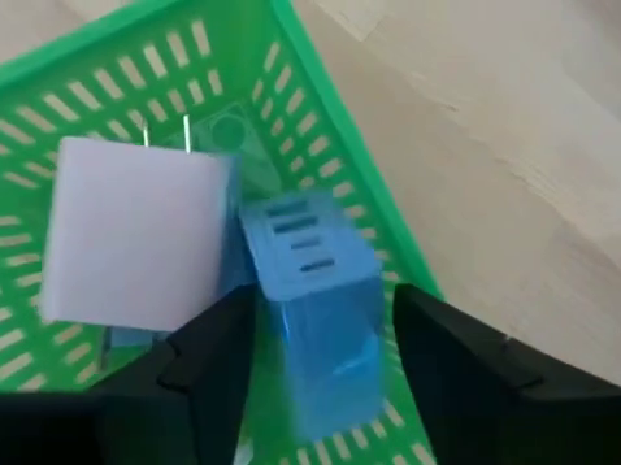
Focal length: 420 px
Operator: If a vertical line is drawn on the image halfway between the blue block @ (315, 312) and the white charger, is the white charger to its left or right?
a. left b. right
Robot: a. left
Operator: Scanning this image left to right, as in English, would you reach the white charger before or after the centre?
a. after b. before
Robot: b. before
